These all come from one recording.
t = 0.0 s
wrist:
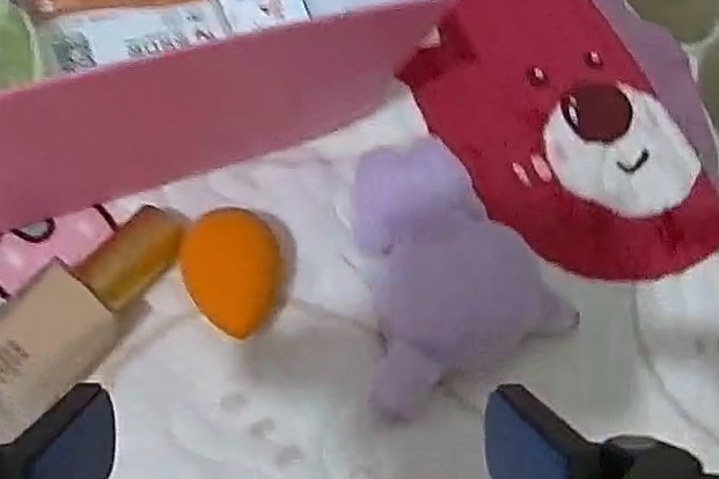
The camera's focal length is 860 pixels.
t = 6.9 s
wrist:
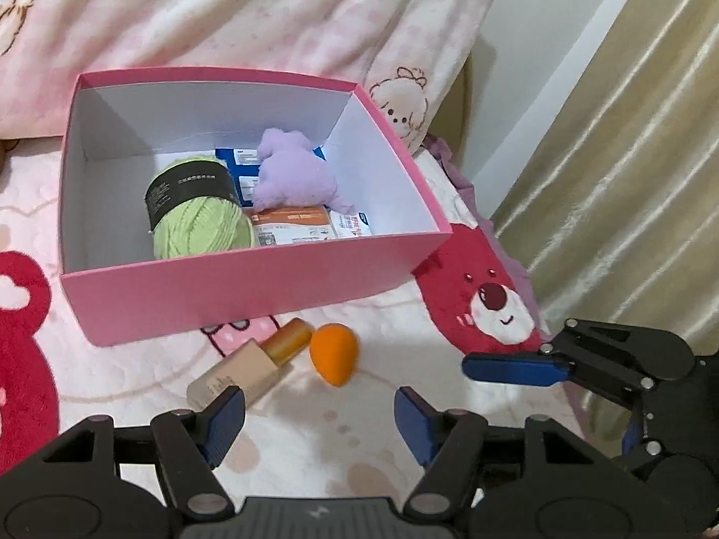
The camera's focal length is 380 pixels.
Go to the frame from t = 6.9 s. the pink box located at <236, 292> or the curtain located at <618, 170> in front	pink box
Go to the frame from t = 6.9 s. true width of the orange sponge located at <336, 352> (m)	0.042
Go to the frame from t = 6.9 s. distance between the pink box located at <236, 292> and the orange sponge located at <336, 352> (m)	0.093
